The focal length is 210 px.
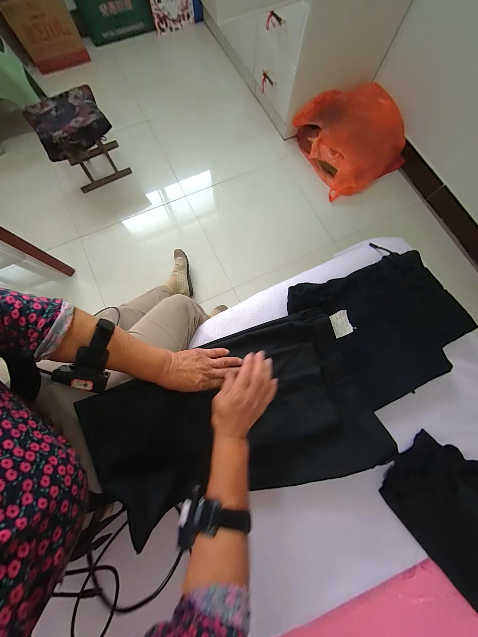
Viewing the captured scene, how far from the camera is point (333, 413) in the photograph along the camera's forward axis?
426 mm

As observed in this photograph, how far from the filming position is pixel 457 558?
376mm

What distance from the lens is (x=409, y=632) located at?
38.1 cm

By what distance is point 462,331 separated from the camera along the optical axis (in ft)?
1.486

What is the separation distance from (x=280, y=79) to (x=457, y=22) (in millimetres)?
913

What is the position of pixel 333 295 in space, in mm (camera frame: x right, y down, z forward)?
(216, -53, 473)

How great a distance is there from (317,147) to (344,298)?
47.14 inches

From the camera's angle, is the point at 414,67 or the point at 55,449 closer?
the point at 55,449

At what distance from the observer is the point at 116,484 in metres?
0.307

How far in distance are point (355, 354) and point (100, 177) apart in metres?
1.616

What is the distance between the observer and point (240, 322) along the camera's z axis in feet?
1.612

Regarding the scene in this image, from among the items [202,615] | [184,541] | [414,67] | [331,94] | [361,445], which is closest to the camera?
[202,615]

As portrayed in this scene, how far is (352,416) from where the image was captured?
42.1cm

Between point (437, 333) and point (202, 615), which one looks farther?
point (437, 333)

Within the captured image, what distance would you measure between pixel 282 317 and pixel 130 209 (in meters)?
1.304

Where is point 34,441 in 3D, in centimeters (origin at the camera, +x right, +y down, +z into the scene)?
(-20.8, 12.5, 21.0)

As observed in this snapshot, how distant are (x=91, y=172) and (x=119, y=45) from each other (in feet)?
3.592

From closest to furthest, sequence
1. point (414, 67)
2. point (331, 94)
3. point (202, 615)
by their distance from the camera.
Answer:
point (202, 615) < point (331, 94) < point (414, 67)

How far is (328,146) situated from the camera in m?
1.166

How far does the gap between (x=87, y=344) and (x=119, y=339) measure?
3.9 centimetres

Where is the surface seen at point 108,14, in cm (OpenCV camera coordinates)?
(-82.1, -191.5, 130.0)

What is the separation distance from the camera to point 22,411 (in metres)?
0.223

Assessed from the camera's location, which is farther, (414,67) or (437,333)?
(414,67)
